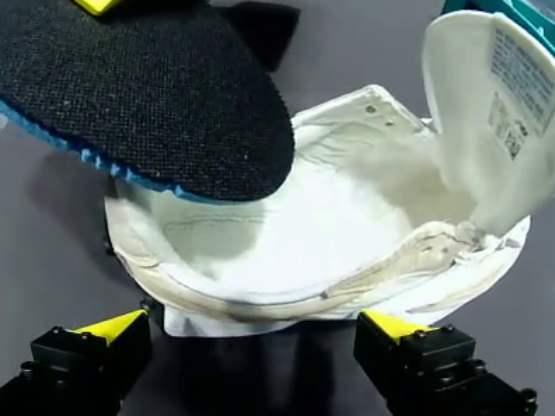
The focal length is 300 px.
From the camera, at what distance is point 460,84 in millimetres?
100

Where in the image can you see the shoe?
(318, 230)

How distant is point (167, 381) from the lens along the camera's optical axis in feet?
0.50

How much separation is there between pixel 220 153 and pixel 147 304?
0.455 feet

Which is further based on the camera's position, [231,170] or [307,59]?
[307,59]

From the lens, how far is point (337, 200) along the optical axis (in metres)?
0.18

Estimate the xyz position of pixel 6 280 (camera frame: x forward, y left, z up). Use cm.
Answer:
(16.3, 22.1, -6.1)

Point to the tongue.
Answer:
(499, 98)

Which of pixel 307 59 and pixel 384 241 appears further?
pixel 307 59

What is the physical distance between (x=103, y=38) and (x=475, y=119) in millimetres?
143

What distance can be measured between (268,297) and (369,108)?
0.296ft

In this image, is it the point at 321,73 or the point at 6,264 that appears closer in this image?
the point at 6,264

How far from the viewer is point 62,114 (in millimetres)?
50

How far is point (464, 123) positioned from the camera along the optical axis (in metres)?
0.12

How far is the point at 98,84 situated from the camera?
0.06 meters

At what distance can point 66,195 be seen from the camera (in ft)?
0.67

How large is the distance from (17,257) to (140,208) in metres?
0.20

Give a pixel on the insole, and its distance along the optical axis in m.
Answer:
(80, 67), 0.055 m

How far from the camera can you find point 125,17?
65mm

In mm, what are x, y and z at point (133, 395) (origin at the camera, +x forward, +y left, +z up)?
(145, 88, -120)
